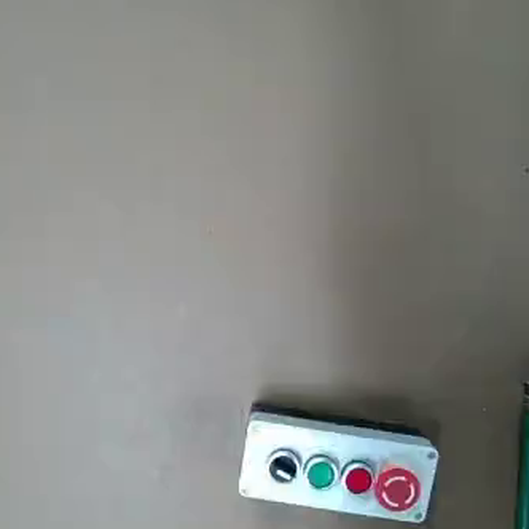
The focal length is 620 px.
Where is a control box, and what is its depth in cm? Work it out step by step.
Position in the image: (356, 469)
Edge pixels: (244, 452), (434, 479)
Apparent size = sqrt((434 - 244)^2 + (479 - 452)^2) = 192 px
True size: about 16.9 cm
Depth = focal length * true size / apparent size = 620 * 16.9 / 192 = 54.6 cm
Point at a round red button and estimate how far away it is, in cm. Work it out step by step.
Position in the image: (399, 486)
Edge pixels: (397, 467), (397, 512)
Apparent size = 512 - 467 = 45 px
True size: about 3.9 cm
Depth = focal length * true size / apparent size = 620 * 3.9 / 45 = 53.7 cm
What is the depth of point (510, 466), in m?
0.614
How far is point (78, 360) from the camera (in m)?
0.604
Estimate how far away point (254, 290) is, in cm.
59.1
